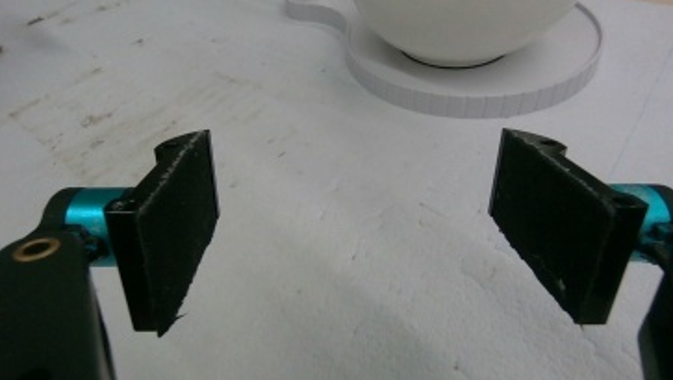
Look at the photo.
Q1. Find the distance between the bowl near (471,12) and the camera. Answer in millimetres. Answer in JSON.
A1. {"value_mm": 193}

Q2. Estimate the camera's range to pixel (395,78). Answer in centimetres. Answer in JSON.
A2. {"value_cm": 24.5}

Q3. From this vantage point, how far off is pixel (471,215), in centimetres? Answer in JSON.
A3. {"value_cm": 18.7}

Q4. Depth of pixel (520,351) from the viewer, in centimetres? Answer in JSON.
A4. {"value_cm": 14.6}

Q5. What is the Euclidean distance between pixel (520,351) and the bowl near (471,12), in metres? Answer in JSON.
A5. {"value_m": 0.151}

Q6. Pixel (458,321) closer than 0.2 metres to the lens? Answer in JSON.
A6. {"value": true}

